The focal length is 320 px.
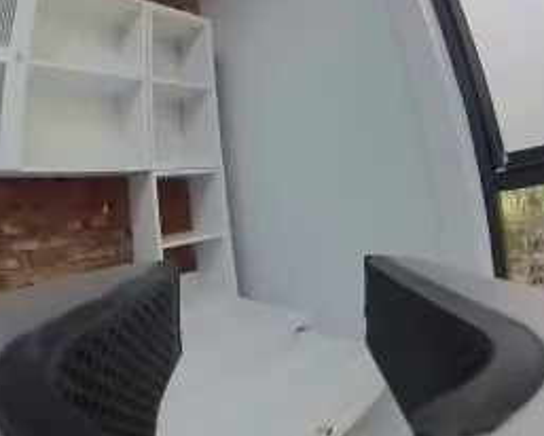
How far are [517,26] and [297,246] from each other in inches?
45.77

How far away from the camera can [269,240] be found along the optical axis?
136.8 centimetres

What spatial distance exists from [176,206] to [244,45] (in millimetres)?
802

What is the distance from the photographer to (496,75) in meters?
0.921

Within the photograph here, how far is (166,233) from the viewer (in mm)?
1387

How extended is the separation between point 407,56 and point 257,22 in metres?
0.752

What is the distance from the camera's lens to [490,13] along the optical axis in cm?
86.6

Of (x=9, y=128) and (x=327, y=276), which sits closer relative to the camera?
(x=9, y=128)

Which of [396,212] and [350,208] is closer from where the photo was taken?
[396,212]

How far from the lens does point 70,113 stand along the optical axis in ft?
3.449

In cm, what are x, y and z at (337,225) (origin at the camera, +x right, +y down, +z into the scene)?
(22.5, 3.0, 112.9)

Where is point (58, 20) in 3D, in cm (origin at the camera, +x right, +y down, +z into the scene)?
(-87.2, -71.1, 94.7)

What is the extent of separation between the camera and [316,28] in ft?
3.386

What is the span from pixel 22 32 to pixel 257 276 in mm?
1270

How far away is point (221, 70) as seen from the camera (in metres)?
1.447

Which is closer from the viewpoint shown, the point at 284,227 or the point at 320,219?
the point at 320,219

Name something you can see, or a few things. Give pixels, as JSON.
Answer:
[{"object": "drawer", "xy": [257, 394]}]

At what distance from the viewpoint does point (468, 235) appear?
0.834 meters
